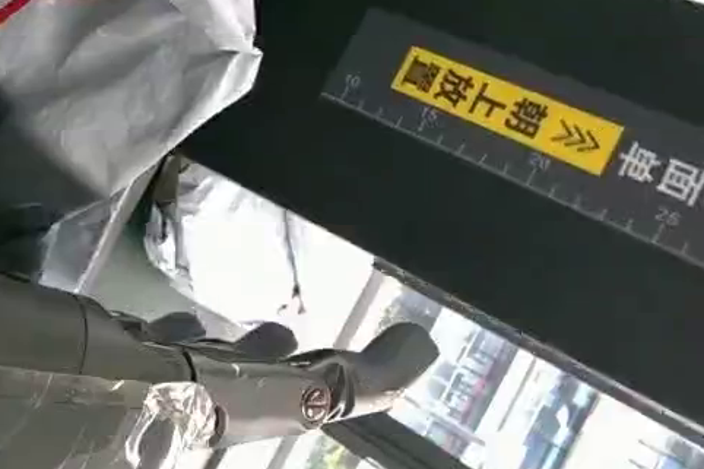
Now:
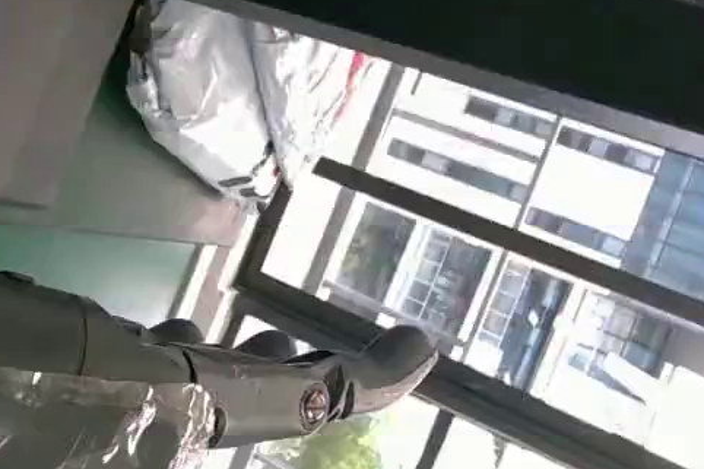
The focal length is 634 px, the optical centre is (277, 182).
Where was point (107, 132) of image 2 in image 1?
[119, 279]
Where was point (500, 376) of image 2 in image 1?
out of view
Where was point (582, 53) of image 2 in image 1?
[658, 346]
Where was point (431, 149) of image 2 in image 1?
hidden
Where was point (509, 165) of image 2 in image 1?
hidden
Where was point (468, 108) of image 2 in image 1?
hidden
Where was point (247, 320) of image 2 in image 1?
hidden
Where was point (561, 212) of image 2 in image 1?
hidden
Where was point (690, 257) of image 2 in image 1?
out of view
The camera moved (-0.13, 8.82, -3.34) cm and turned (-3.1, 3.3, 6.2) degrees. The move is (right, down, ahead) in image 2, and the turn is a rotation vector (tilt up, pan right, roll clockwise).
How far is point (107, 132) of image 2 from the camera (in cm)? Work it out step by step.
Same point in image 1: (119, 279)
Lens distortion: small
Corrected for the turn = (119, 279) rotated by (3.1, -3.3, -6.2) degrees = (91, 264)
Disparity in y = 264 - 132 = 132 px
Pixels from centre = 264 - 182 = 82 px
Depth = (focal length * move down - pixels from centre * move ahead) / disparity = (634 * 8.82 - 82 * (-3.34)) / 132 = (5591.88 - (-273.88)) / 132 = 5865.76 / 132 = 44.4 cm
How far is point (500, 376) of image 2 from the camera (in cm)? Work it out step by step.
Same point in image 1: out of view, so can't triangulate
Depth by eye: about 224.7 cm
